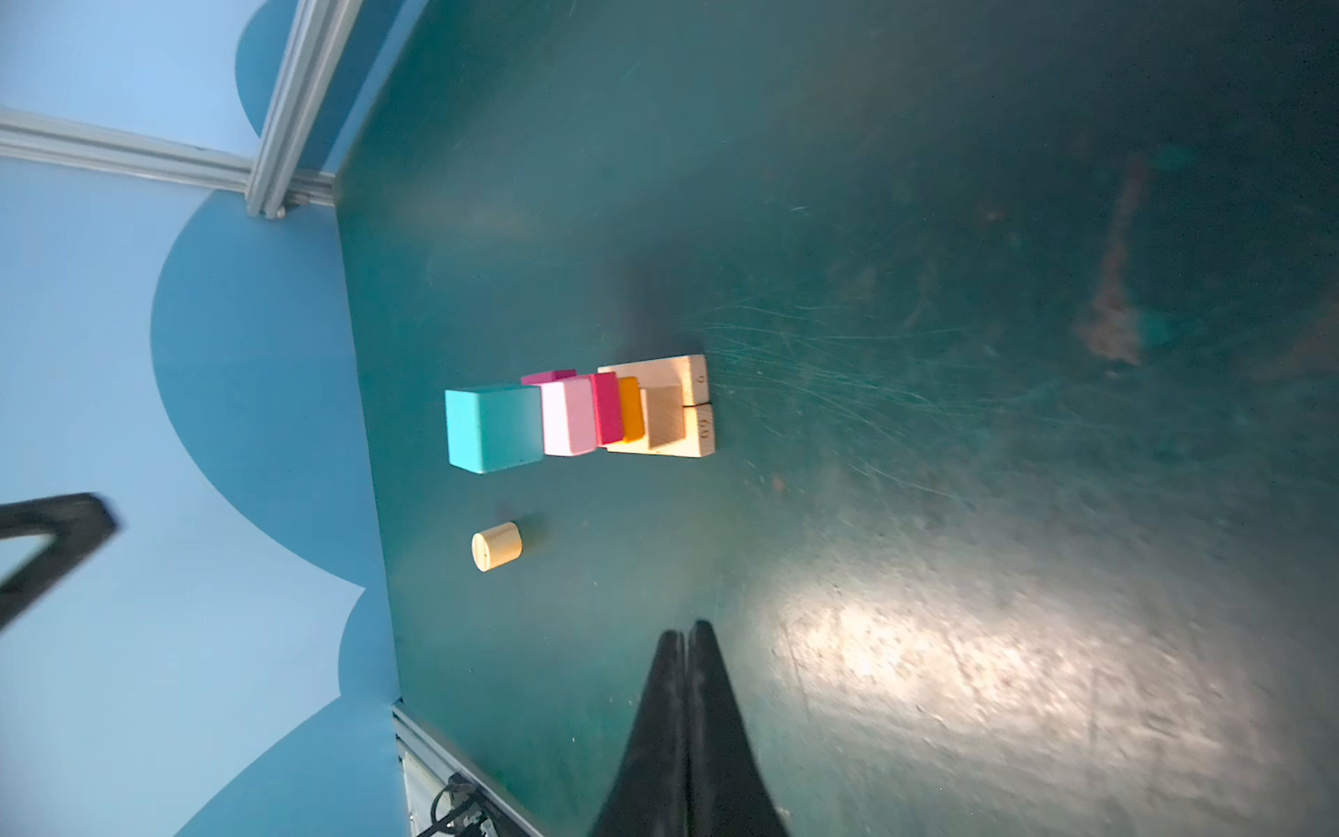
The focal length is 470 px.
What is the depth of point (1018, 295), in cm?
16.3
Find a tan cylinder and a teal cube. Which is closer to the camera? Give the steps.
Tan cylinder: at (496, 547), depth ≈ 38.6 cm
Teal cube: at (494, 429), depth ≈ 18.8 cm
Comparison: 18.8 < 38.6
Closer to the camera: teal cube
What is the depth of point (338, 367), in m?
0.67
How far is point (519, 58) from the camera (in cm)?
35.1
